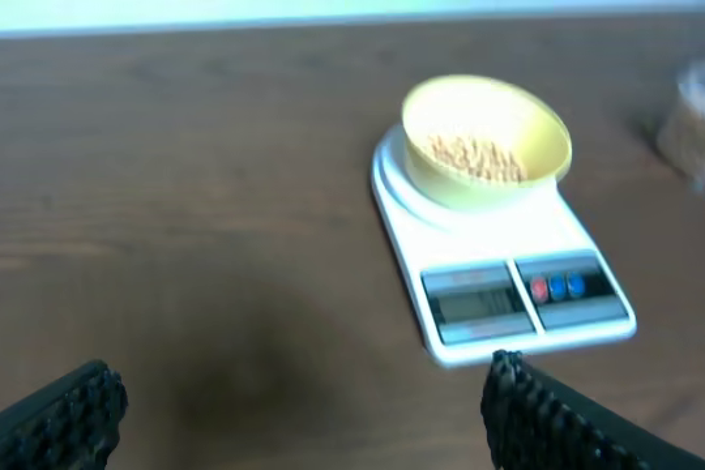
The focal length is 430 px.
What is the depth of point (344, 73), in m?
0.487
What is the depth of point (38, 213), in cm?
33.0
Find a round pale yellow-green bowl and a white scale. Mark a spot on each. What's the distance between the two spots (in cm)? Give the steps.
Round pale yellow-green bowl: at (457, 105), depth ≈ 34.3 cm
White scale: at (516, 291), depth ≈ 29.2 cm
Difference across the image ≈ 14.7 cm
Depth difference = 34.3 - 29.2 = 5.1 cm
Total distance = √(difference across the image² + depth difference²) = √(14.7² + 5.1²) = 15.6 cm
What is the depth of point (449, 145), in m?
0.338
